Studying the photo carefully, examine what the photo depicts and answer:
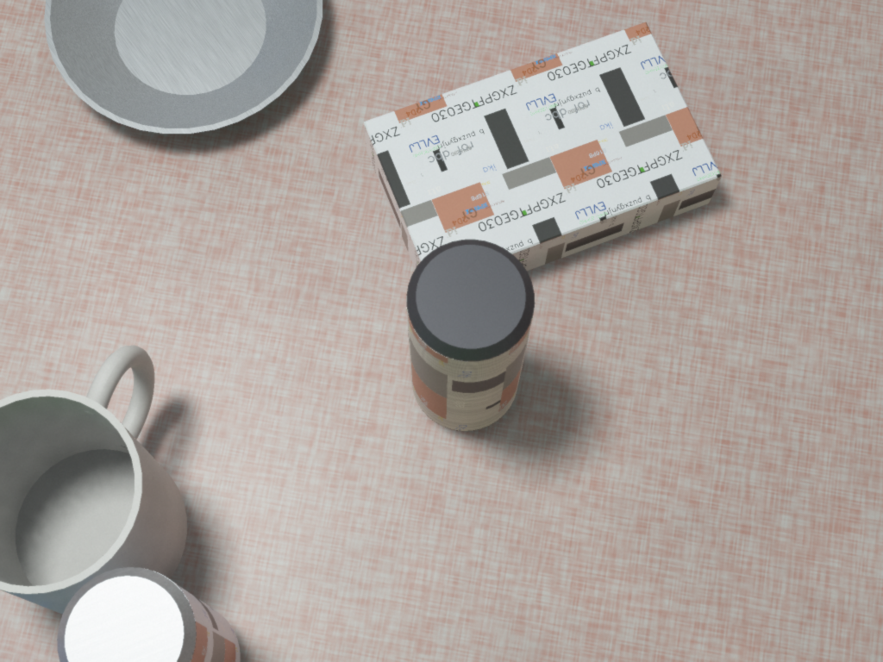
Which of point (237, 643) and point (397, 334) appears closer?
point (237, 643)

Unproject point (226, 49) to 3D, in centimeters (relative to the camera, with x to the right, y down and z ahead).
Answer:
(-11.6, -15.1, 74.6)

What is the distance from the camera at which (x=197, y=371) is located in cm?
69.7

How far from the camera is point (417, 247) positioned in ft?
2.223

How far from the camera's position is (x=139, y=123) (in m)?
0.711

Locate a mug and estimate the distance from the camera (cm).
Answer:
[83, 488], 67.5 cm

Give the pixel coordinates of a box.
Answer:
[546, 154]

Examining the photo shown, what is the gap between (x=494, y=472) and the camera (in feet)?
2.238

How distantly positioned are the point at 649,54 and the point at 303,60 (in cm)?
17.9

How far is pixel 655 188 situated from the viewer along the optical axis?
2.255 ft

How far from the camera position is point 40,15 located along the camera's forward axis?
0.756 meters

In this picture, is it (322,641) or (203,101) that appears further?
(203,101)

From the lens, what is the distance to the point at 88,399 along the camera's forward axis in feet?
1.907

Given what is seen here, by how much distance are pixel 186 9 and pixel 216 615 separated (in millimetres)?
332

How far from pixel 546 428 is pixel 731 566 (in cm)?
11.1

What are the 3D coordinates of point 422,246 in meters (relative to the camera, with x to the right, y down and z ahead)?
(-0.009, -0.042, 0.678)

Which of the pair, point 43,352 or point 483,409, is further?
point 43,352

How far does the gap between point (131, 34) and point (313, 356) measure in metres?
0.207

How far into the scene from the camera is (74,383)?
695 mm
